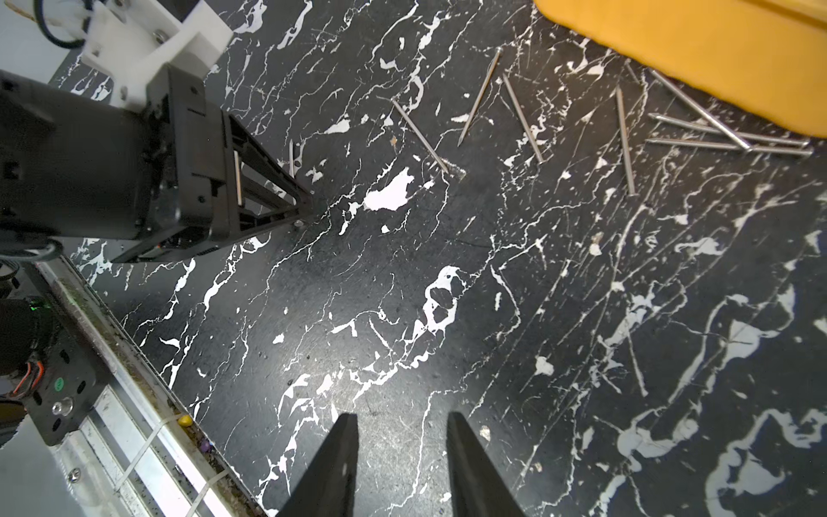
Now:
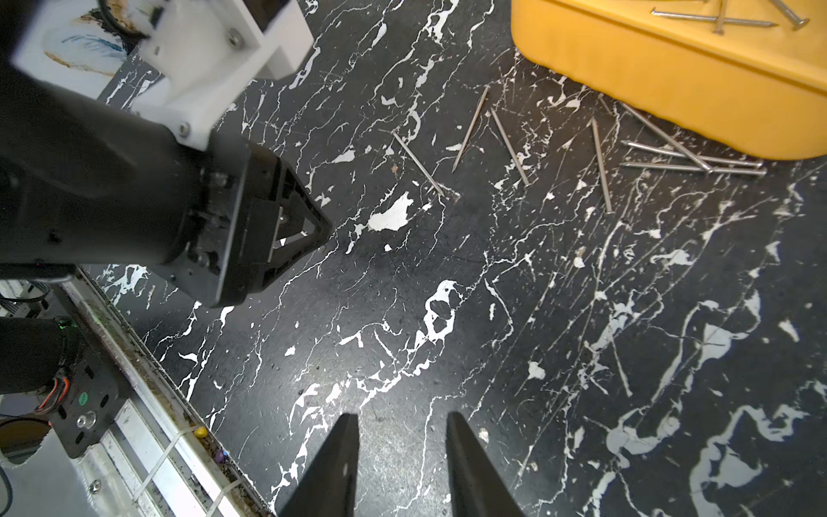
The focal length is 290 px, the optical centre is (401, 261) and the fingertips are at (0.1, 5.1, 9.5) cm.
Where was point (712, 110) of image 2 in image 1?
[754, 79]
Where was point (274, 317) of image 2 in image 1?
[261, 301]
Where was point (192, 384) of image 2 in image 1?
[174, 371]
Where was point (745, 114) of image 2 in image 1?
[793, 84]
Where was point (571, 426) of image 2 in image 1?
[580, 426]
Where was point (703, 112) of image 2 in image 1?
[744, 81]
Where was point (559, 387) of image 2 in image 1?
[568, 384]
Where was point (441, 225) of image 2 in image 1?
[444, 205]
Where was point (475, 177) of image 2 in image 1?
[483, 153]
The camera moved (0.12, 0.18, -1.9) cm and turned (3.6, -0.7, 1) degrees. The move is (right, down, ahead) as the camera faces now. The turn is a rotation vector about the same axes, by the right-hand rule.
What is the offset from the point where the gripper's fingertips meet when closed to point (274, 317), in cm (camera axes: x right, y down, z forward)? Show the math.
Same point in image 1: (261, 301)
Lens distortion: small
With the camera's turn undone = (261, 301) rotated by (-3.6, 0.7, -1) degrees = (265, 322)
Parallax in x = 265 - 274 = -9 px, too small to triangulate
Depth ≈ 24.4 cm
Right of the camera ≈ -10.7 cm
Down from the camera ≈ 4.4 cm
Offset = (right, down, depth) - fingertips = (-10.7, 4.4, 24.4) - (0.1, 5.1, 9.5) = (-10.8, -0.7, 14.9) cm
Between the fingers? no
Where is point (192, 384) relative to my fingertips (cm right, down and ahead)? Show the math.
Same point in image 1: (174, 371)
Lens distortion: small
With the camera's turn undone = (174, 371) rotated by (-3.6, 0.7, -1) degrees = (176, 395)
Parallax in x = 176 - 192 = -16 px
Pixels from centre = 176 - 401 = -225 px
Depth = (focal length * move right - pixels from centre * move ahead) / parallax = (290 * 0.12 - (-225) * (-1.9)) / (-16) = (34.8 - 427.5) / (-16) = -392.7 / (-16) = 24.5 cm
Right of the camera ≈ -17.7 cm
Down from the camera ≈ 9.7 cm
Offset = (right, down, depth) - fingertips = (-17.7, 9.7, 24.5) - (0.1, 5.1, 9.5) = (-17.8, 4.6, 15.0) cm
Between the fingers? no
